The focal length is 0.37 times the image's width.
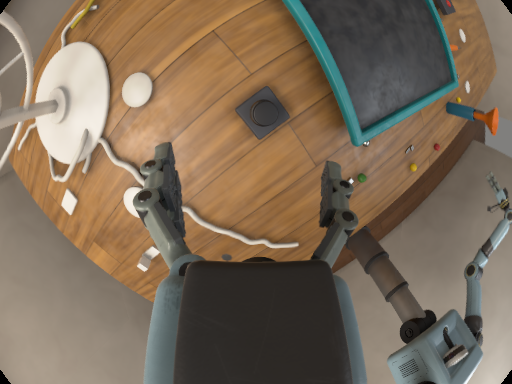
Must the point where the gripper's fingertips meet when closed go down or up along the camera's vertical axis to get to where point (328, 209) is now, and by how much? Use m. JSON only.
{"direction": "down", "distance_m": 0.030}

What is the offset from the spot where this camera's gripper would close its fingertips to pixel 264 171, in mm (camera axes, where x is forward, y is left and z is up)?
(319, -25, 31)

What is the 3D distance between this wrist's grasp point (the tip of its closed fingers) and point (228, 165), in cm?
31.0

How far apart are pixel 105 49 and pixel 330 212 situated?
57.3 centimetres

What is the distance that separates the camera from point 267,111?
34.7cm

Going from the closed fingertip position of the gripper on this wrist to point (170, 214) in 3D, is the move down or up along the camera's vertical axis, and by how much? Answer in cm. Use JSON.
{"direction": "down", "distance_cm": 3.4}

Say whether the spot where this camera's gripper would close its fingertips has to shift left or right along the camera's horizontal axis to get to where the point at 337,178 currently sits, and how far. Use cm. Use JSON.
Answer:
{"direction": "right", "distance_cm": 6.2}

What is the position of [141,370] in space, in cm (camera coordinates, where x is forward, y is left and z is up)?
(73.1, 83.7, -130.5)

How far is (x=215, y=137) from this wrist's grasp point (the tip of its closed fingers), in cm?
29.9

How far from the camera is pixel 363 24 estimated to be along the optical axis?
260 mm

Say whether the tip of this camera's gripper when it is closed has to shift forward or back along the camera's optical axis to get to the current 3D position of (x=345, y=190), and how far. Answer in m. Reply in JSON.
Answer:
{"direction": "back", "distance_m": 0.031}

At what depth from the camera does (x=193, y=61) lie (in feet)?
1.06

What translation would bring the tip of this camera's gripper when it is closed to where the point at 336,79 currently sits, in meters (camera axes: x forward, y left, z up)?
(0.164, -0.167, 0.208)

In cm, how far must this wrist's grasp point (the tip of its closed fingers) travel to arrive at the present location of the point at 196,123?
30.9

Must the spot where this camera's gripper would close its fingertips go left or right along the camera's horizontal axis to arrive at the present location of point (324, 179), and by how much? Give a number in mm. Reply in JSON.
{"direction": "right", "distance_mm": 56}

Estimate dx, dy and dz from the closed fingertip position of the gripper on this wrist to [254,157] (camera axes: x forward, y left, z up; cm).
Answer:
(29.9, -0.1, 6.3)

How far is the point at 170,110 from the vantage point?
0.37m

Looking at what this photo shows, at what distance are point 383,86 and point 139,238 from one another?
2.700ft

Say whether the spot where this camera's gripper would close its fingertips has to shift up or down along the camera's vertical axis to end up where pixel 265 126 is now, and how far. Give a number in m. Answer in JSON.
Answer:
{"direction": "up", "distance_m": 0.121}

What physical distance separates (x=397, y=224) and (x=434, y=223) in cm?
47.7
